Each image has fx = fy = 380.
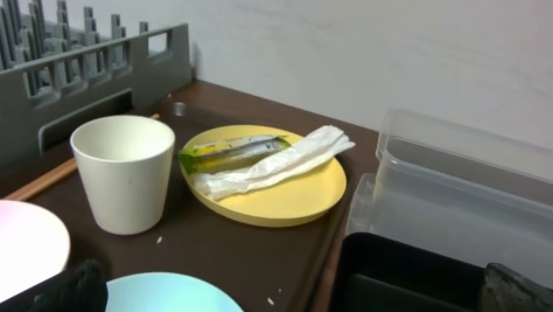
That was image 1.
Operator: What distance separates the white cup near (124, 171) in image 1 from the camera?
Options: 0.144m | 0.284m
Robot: 0.284m
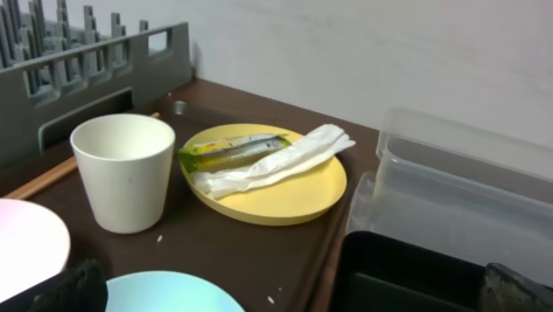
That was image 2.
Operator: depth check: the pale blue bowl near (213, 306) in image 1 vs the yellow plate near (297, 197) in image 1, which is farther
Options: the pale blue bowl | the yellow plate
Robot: the yellow plate
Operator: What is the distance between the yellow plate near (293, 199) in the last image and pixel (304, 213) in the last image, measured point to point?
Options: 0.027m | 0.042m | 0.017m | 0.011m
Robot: 0.042m
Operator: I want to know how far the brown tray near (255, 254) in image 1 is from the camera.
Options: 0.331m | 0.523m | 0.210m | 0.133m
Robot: 0.331m
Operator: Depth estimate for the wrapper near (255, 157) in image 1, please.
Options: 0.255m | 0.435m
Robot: 0.435m
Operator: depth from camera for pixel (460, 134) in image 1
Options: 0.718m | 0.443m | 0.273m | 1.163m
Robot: 0.443m
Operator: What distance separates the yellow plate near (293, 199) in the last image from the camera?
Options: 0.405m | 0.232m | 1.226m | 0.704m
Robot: 0.405m
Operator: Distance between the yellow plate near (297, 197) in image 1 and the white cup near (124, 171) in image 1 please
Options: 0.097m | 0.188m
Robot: 0.188m
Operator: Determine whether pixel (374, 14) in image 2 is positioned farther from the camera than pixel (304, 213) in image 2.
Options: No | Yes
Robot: Yes
